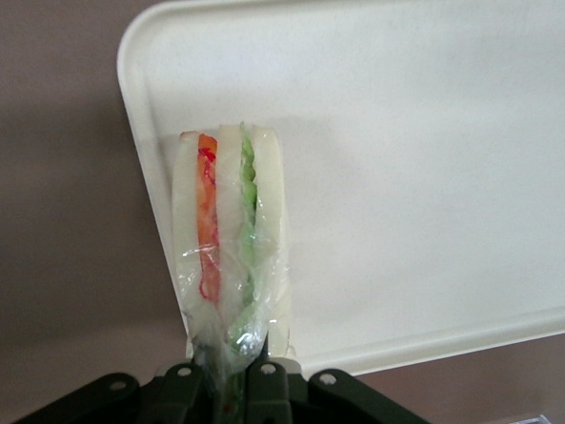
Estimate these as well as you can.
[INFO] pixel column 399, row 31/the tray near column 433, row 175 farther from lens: the tray near column 433, row 175
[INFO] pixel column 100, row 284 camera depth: 24.6 cm
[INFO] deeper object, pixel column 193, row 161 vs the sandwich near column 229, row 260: pixel column 193, row 161
